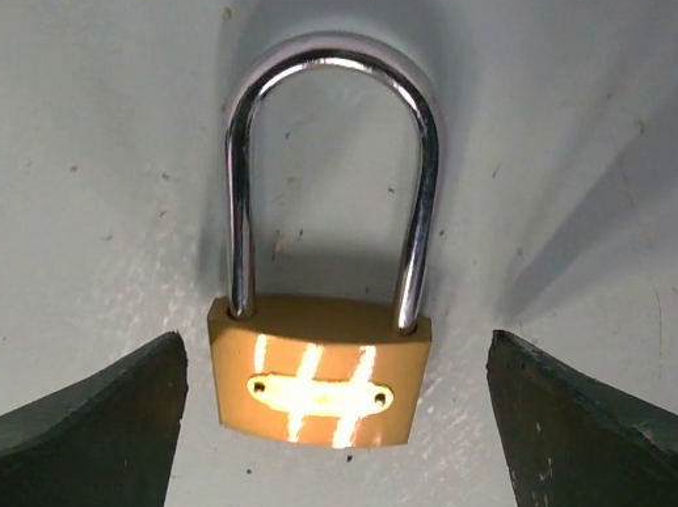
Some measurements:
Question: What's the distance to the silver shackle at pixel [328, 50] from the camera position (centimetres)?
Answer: Roughly 10.8 cm.

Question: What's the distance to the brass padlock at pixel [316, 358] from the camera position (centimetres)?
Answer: Roughly 14.2 cm.

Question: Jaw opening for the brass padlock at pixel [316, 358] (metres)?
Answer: Around 0.047 m, I'd say.

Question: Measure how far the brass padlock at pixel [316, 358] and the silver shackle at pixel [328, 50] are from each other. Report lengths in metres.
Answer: That's roughly 0.072 m.

